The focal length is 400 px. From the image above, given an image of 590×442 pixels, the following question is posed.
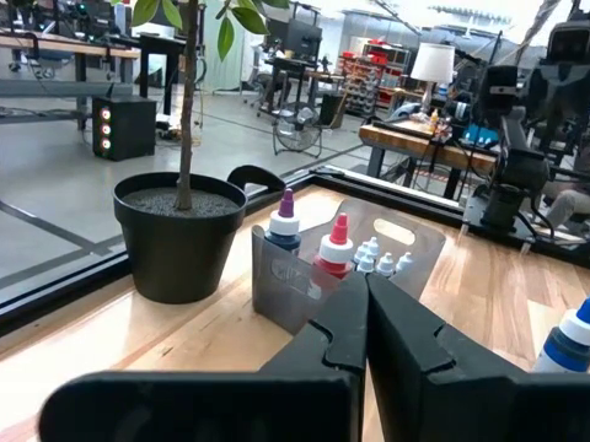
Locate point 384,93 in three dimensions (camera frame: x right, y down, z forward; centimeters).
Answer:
(97.4, -138.3, 426.2)

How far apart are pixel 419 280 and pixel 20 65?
3.16 m

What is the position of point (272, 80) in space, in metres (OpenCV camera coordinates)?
(-0.223, -1.442, 4.129)

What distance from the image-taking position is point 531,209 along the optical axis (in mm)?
637

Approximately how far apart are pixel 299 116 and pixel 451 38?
76.32 inches

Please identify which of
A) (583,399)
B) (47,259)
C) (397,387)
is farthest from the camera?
(47,259)

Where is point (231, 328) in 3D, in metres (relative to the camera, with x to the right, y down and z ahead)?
(-0.053, 0.092, 0.344)

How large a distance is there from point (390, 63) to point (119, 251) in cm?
436.4

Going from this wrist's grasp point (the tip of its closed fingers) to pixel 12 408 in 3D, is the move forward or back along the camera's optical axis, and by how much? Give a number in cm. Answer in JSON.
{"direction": "forward", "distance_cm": 15.4}

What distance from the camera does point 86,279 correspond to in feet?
1.24

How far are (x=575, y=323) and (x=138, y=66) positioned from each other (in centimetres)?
382.9

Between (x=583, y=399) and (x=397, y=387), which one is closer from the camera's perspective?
(x=583, y=399)

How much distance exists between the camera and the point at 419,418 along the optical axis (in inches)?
2.34

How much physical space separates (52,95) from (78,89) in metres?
0.19

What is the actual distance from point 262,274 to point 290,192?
7.9 centimetres

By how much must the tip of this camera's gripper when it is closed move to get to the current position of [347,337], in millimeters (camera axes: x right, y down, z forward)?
(-12, 0, -40)

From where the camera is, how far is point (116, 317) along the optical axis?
0.35 m

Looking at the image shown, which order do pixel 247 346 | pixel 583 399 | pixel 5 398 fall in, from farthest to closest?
1. pixel 247 346
2. pixel 5 398
3. pixel 583 399

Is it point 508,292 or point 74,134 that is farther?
point 74,134

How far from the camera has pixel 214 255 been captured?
14.92 inches

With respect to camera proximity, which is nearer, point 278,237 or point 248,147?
point 278,237

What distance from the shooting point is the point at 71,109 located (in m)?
3.54

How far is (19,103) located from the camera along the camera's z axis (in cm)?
334.0

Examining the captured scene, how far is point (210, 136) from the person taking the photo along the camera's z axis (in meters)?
3.48

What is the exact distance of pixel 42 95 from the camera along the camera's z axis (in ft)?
8.95

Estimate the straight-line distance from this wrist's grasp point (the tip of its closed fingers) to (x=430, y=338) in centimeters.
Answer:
4.2

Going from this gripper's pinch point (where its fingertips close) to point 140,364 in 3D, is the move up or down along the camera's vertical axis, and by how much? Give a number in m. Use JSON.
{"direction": "down", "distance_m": 0.084}
